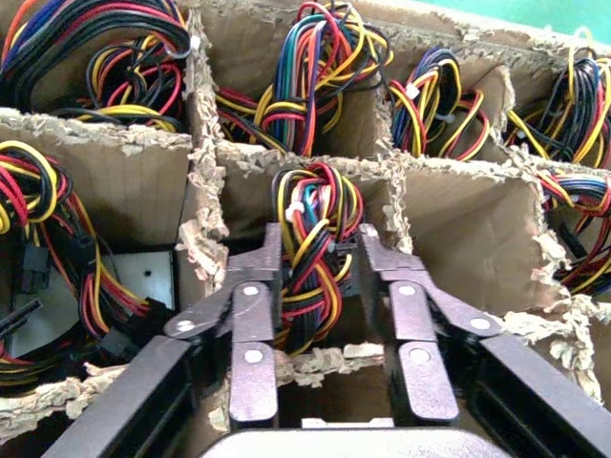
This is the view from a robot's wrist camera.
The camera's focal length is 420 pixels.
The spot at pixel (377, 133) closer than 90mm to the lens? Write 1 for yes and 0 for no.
0
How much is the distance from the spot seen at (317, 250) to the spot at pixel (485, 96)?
Straight-line distance, the spot seen at (317, 250) to the spot at pixel (485, 96): 159mm.
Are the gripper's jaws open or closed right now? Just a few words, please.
Open, around a cable bundle
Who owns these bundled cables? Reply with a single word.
Unknown
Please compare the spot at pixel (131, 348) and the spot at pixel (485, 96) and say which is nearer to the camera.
In the depth comparison of the spot at pixel (131, 348) and the spot at pixel (485, 96), the closer one is the spot at pixel (131, 348).
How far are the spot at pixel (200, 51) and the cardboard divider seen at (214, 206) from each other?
The distance from the spot at pixel (200, 51) to the cardboard divider seen at (214, 206) is 74mm.
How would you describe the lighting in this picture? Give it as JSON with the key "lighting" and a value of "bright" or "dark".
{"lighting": "bright"}
